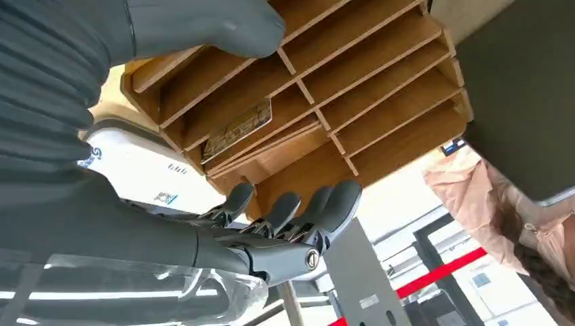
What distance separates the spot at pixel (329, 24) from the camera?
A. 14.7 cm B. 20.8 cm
B. 20.8 cm
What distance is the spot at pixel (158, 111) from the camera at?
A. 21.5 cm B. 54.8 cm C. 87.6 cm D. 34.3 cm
A. 21.5 cm
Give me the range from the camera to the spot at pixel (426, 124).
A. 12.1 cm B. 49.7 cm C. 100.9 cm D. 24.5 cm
D. 24.5 cm
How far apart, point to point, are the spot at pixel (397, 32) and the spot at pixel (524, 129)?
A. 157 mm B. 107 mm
B. 107 mm
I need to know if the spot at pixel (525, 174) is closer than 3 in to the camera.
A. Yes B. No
B. No
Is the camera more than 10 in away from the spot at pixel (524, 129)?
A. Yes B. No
B. No
